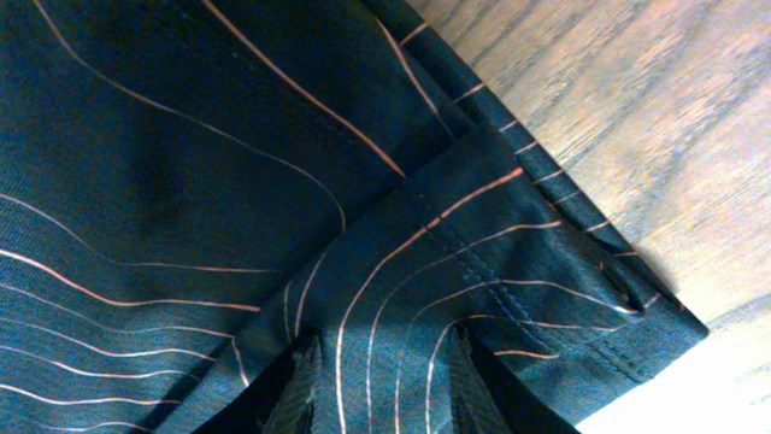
**Question:** Relative to my gripper, is the patterned cloth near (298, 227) on the left or the right?
**Answer:** Left

**Question:** How much up or down, in tool terms, separates the jaws' aim from the patterned cloth?
**Answer:** Up 3.1 cm

**Question:** What distance along the pointing axis separates the jaws from the patterned cloth?
**Answer:** 0.9 cm

